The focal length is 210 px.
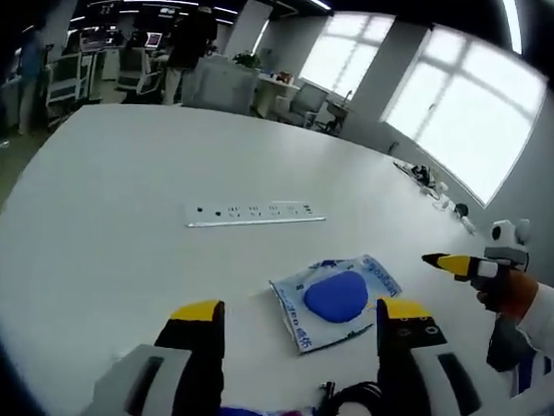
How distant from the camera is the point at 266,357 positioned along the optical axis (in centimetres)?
20.1

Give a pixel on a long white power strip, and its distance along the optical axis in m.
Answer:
(254, 213), 0.392 m

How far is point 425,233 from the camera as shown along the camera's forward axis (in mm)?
607

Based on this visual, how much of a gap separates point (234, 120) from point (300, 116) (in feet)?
7.463

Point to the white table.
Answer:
[104, 242]

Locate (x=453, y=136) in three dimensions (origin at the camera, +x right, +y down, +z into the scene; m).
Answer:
(1.879, -0.793, 1.596)

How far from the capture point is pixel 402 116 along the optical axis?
213.3 cm

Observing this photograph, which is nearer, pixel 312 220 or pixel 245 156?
pixel 312 220

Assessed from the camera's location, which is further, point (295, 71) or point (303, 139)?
point (295, 71)

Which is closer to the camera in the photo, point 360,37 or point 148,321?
point 148,321

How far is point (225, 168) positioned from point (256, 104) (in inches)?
138.60

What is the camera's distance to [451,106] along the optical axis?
5.070ft

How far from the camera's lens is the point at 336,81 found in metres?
3.078

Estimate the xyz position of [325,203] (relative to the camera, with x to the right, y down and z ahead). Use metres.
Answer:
(0.116, -0.010, 0.503)

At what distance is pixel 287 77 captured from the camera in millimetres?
3072

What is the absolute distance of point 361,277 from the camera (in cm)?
31.6

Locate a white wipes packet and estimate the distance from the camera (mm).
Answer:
(335,297), 279 mm

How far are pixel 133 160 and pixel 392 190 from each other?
89.4cm

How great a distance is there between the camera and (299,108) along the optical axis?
8.979ft

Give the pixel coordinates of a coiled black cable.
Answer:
(360, 412)

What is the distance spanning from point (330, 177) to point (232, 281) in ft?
1.531
